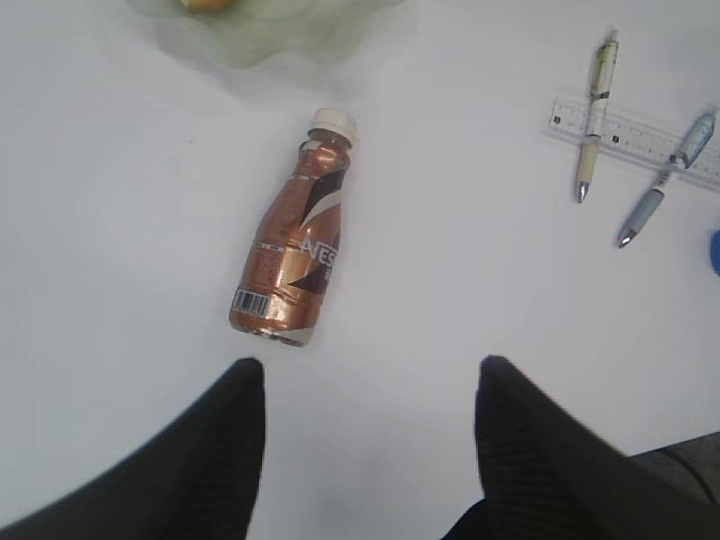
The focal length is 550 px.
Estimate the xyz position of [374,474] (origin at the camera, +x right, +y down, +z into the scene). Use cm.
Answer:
(0.9, 15.9, 39.9)

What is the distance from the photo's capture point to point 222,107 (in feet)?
1.371

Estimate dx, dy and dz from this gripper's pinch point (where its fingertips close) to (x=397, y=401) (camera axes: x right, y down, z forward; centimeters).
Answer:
(2.5, 7.8, 28.7)

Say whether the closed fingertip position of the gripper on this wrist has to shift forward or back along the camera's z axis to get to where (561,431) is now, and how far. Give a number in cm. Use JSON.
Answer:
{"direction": "back", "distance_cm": 3.4}

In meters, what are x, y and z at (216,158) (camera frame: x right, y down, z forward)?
(-0.107, -0.070, 0.412)

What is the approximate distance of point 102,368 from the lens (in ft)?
1.260

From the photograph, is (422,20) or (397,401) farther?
(422,20)

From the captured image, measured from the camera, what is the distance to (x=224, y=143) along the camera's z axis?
41.5 cm

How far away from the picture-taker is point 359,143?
428 mm

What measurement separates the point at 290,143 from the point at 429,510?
0.943ft

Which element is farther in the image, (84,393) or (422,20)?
(422,20)

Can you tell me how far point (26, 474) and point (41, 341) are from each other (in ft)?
0.285

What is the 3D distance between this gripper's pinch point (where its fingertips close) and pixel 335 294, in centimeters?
29.1

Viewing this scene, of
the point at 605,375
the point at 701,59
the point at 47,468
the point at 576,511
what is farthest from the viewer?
the point at 701,59

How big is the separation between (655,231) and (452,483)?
254 millimetres

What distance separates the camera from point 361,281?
415 millimetres

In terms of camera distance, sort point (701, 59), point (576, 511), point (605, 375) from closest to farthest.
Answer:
point (576, 511), point (605, 375), point (701, 59)

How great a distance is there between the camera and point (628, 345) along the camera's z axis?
1.421 feet

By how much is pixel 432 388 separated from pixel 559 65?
279 mm

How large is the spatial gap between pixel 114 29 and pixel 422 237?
0.277 m

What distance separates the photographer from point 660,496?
7.0 centimetres

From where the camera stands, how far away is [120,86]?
411mm

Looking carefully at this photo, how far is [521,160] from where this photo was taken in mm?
442

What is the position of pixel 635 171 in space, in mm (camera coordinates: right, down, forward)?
(222, -65, 452)

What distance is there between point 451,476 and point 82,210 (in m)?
0.326

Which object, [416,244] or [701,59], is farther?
[701,59]

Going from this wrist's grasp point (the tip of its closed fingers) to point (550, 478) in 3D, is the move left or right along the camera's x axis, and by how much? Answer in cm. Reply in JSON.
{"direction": "right", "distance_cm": 2.4}
